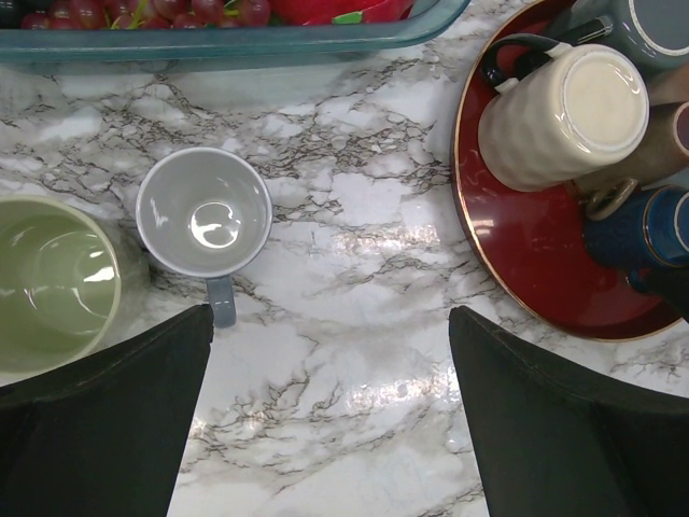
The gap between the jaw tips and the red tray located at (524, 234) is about 0.268 m.
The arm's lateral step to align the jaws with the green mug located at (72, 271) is 0.176 m to the left.
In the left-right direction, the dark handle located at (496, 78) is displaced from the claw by 0.128 m to the right.
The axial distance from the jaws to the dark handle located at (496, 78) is 0.251 m.
